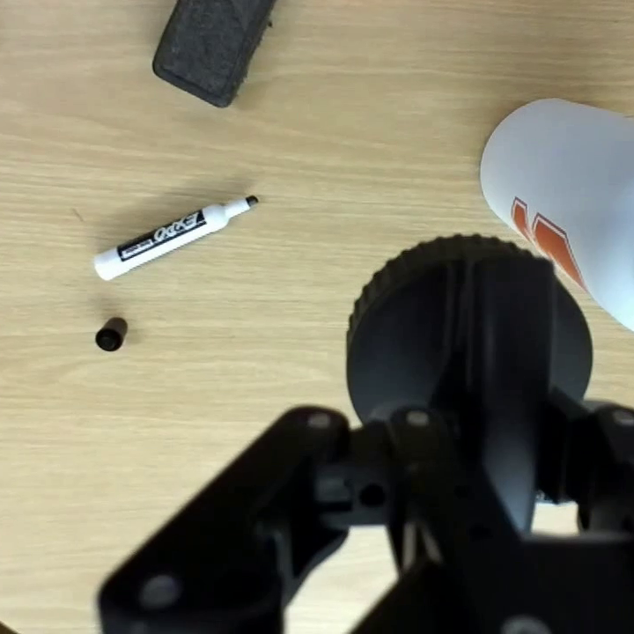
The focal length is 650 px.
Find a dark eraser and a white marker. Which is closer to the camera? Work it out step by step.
Dark eraser: pixel (216, 27), depth: about 37.8 cm
White marker: pixel (176, 234), depth: about 43.5 cm
Depths: 37.8 < 43.5
Closer to the camera: dark eraser
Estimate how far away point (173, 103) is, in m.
0.42
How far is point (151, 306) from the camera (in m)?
0.47
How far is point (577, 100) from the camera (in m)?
0.44
